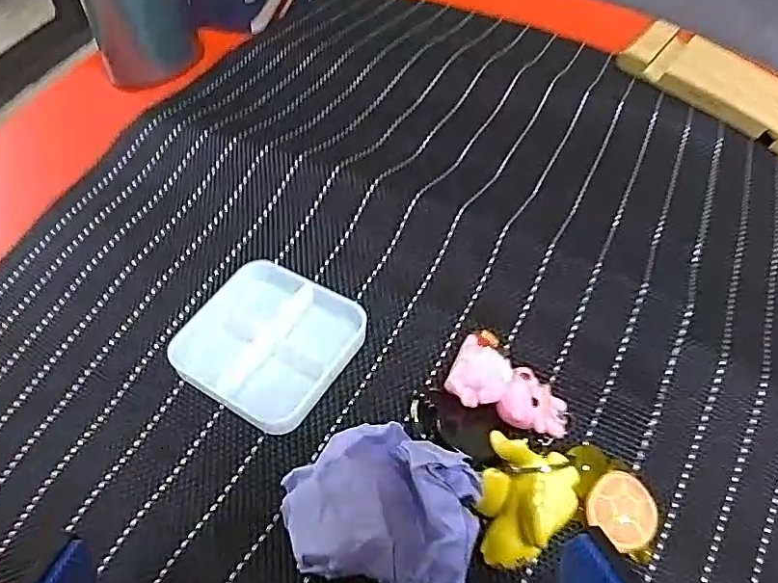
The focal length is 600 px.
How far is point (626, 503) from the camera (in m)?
0.17
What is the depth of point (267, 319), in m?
0.22
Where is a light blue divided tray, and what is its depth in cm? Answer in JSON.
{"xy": [270, 345], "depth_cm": 21.2}
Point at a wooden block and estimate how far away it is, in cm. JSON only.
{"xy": [716, 85], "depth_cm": 27.0}
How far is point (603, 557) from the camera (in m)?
0.10
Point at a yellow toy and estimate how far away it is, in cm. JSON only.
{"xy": [528, 509], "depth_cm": 16.0}
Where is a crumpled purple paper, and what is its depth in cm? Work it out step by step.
Location: (384, 509)
Endpoints: (281, 501), (471, 510)
Size in pixels = √((471 - 281)² + (510 - 501)²) = 190 px
Actual size ≈ 5.0 cm
Depth = focal length · actual size / size in pixels = 600 · 5.0 / 190 = 15.8 cm
